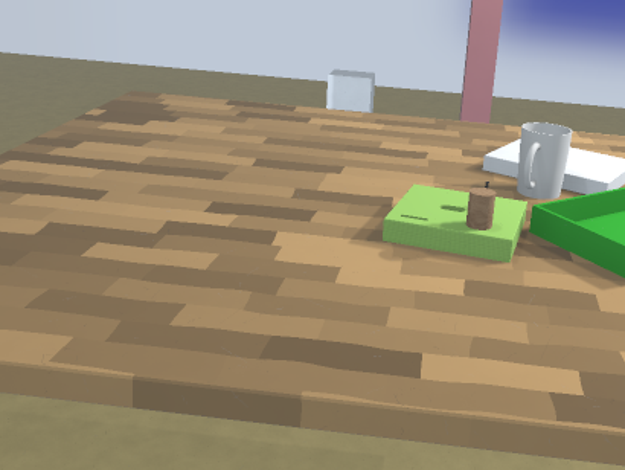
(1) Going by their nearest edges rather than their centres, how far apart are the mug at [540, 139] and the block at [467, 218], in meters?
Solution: 0.063 metres
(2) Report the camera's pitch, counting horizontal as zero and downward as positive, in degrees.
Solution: 22 deg
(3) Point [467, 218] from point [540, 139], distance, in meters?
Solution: 0.235 metres
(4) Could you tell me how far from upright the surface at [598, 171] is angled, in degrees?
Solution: 90 deg
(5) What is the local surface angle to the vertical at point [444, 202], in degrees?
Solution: 87 deg
